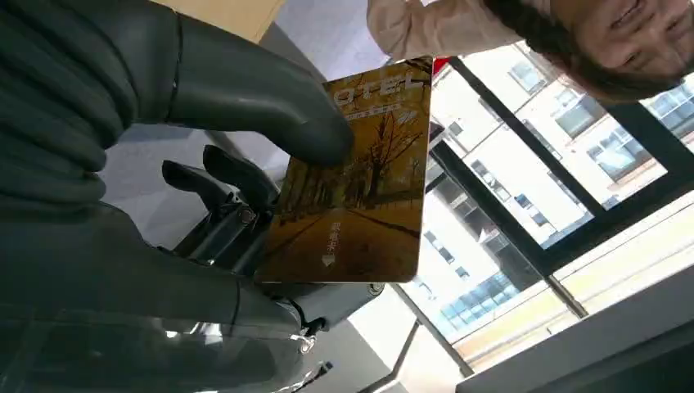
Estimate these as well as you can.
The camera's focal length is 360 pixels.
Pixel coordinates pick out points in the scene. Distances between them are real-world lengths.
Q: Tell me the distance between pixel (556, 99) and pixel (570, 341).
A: Close to 1.93 m.
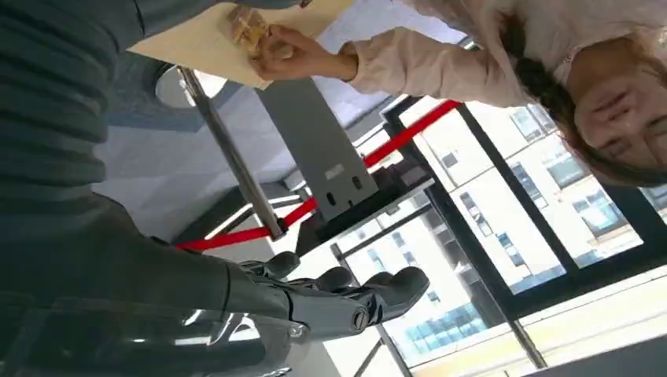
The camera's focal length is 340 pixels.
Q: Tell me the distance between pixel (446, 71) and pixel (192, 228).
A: Close to 3.32 m.
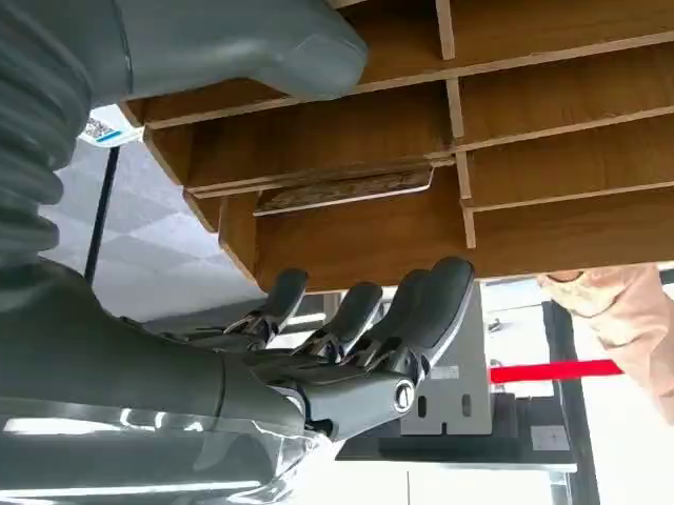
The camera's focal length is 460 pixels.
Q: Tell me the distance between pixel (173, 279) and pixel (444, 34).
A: Close to 3.14 m.
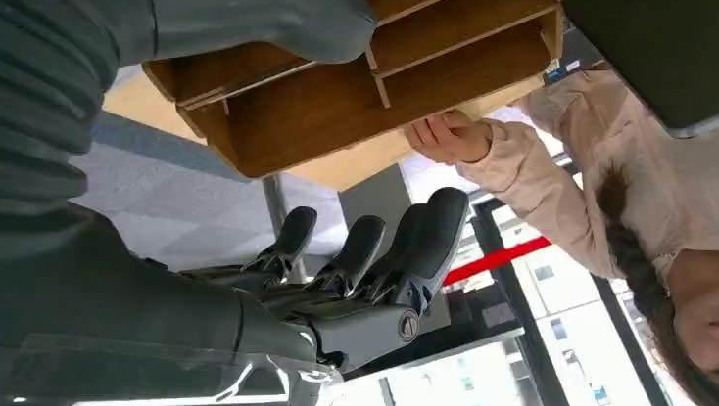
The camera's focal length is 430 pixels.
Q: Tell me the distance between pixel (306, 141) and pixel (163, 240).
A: Close to 2.56 m.
